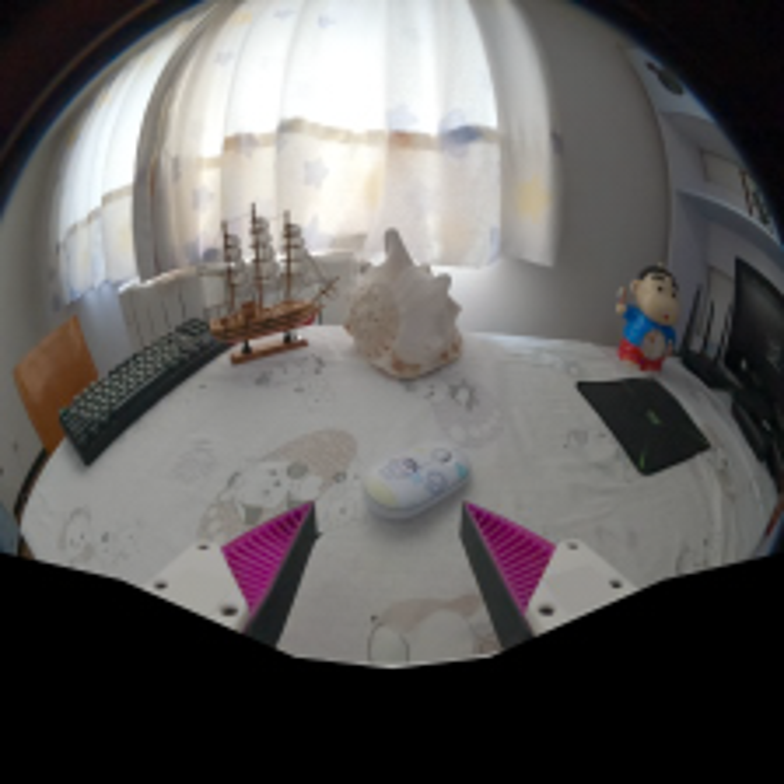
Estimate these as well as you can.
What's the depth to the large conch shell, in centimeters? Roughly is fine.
40cm
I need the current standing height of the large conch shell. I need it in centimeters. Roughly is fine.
14cm
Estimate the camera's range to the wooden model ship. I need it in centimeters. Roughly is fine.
42cm
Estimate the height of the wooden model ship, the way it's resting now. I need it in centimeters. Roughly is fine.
19cm
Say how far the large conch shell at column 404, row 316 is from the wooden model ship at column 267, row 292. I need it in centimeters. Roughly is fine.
21cm
